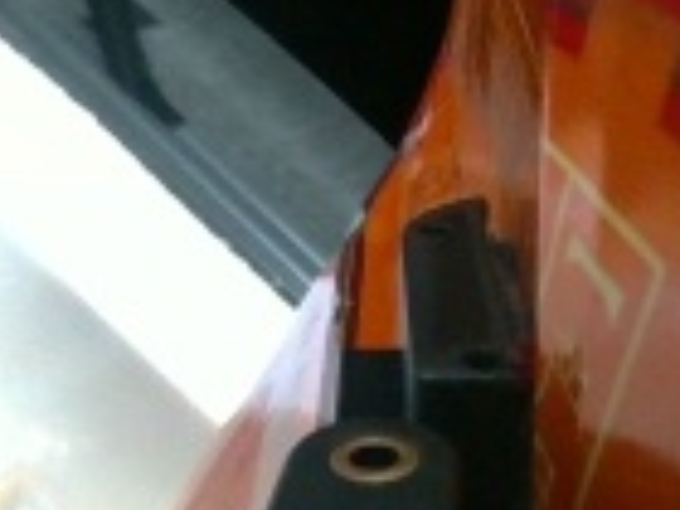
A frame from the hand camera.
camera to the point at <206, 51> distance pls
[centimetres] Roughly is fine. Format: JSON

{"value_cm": 154}

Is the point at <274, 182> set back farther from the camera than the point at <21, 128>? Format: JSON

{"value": true}

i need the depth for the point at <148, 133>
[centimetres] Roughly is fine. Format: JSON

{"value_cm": 137}

